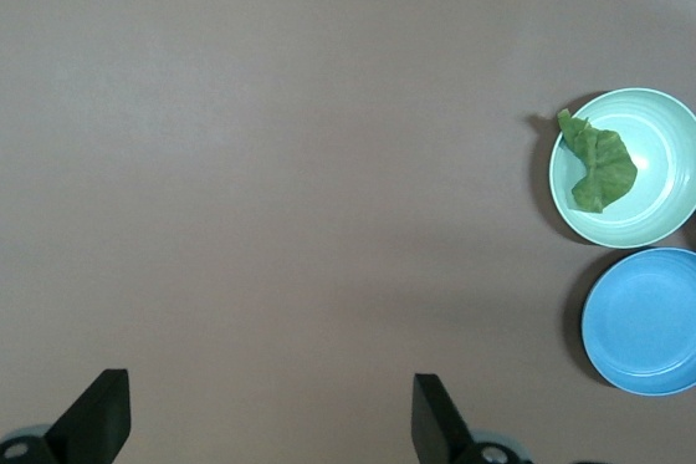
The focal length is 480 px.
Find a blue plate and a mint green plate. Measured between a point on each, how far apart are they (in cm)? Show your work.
Blue plate: pixel (639, 315), depth: about 63.3 cm
Mint green plate: pixel (655, 127), depth: about 60.1 cm
Gap across the image: about 24.3 cm
Depth gap = 63.3 - 60.1 = 3.2 cm
Distance = sqrt(gap across the image^2 + depth gap^2) = sqrt(24.3^2 + 3.2^2) = 24.5 cm
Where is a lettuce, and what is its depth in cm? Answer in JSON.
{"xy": [612, 172], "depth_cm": 59.9}
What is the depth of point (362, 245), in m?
0.630
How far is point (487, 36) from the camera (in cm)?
60.2
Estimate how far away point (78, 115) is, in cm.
61.2
